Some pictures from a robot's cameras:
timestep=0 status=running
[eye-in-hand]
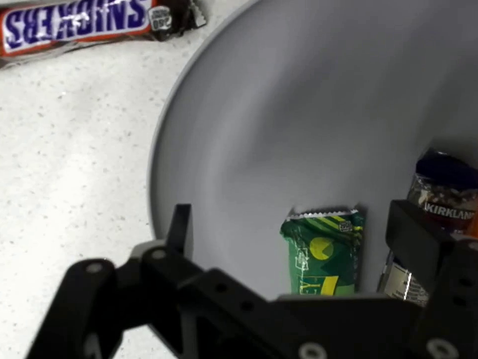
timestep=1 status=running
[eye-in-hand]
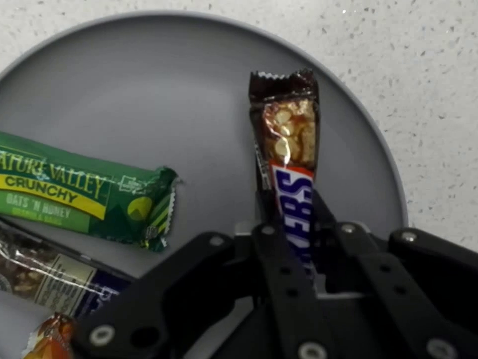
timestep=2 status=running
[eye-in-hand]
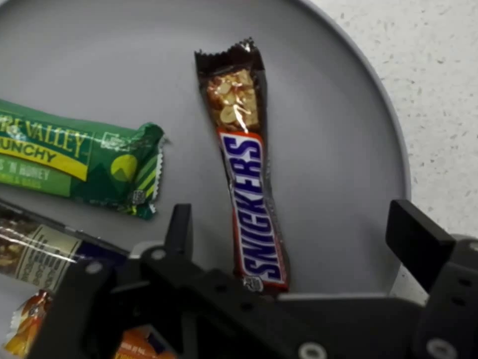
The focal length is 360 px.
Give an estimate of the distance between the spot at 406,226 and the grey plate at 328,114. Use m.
0.074 m.
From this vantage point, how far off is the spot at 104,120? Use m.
0.192 m.
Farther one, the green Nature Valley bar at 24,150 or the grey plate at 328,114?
The grey plate.
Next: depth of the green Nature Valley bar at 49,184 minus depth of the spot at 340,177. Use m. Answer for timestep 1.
-0.031 m.
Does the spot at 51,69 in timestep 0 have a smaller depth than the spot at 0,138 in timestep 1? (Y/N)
N.
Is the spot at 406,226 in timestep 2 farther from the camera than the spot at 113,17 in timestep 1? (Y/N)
N.
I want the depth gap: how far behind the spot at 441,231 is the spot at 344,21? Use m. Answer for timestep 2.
0.059 m.
